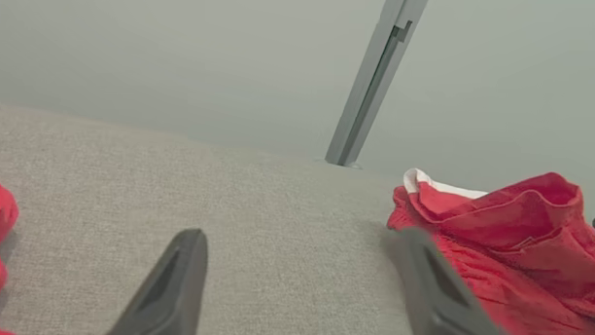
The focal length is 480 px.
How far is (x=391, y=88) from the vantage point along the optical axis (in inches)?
32.81

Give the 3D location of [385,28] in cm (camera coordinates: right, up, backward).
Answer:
(14.1, 21.9, -77.3)

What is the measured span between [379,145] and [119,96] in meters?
0.452

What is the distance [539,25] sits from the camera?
82.1 cm

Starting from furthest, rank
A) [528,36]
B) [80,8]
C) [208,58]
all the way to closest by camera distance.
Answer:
[528,36], [208,58], [80,8]

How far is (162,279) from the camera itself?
3.58 inches

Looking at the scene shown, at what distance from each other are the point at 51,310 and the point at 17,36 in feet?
1.800

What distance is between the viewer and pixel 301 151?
2.759 ft

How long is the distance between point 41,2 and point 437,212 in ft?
1.915

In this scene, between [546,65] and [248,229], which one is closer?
[248,229]

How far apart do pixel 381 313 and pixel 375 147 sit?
0.605 m

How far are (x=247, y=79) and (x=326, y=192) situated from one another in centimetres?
36.7

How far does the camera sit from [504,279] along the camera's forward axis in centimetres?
31.0

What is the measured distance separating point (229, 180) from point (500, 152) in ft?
2.313

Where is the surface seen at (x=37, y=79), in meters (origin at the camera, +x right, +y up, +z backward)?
(-0.364, 0.123, -0.689)

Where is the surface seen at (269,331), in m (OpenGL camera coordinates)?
(-0.015, -0.093, -0.264)

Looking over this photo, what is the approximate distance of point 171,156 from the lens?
0.425 metres

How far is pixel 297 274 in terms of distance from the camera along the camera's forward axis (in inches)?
12.41

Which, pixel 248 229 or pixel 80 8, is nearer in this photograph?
pixel 248 229

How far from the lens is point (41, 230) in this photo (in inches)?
11.11

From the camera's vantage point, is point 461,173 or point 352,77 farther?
point 461,173

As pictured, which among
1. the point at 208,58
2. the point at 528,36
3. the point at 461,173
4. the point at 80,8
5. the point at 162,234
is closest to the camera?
the point at 162,234

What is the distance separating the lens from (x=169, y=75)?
72.9 cm
